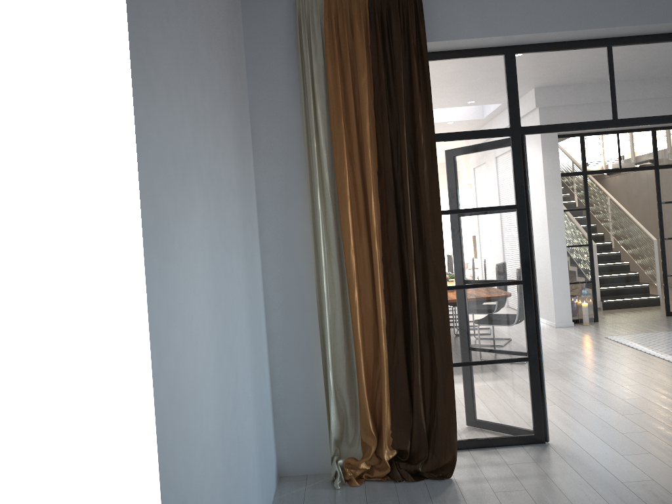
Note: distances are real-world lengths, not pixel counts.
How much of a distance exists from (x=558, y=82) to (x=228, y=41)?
7.38ft

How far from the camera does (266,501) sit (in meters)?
3.16

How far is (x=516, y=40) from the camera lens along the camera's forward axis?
3832mm

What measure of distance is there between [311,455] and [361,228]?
1487 millimetres

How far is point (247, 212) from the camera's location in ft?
10.9

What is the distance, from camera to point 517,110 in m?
3.94

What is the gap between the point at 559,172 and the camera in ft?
26.6

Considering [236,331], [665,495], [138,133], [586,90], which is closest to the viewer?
[138,133]

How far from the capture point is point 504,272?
13.0 feet

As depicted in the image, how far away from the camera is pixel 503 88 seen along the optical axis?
3.95 m

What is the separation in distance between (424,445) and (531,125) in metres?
2.21

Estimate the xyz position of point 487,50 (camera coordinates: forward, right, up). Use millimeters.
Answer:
(3937, 1024, 1258)

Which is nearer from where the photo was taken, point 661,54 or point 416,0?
point 416,0

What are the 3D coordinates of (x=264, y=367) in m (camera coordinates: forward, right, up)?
(3.52, -0.43, -0.79)

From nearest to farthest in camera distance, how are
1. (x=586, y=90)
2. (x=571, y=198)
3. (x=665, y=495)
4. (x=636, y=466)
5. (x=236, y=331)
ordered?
1. (x=236, y=331)
2. (x=665, y=495)
3. (x=636, y=466)
4. (x=586, y=90)
5. (x=571, y=198)

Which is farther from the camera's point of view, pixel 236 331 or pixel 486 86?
pixel 486 86

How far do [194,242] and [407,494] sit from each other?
215 centimetres

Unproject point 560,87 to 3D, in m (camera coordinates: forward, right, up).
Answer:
(3.94, 1.52, 1.01)

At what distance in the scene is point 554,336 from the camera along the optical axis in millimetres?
7482

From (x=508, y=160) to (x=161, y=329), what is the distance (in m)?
2.97

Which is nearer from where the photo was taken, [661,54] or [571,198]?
[661,54]

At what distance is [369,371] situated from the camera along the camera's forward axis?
363 cm

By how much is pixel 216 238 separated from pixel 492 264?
2.19m
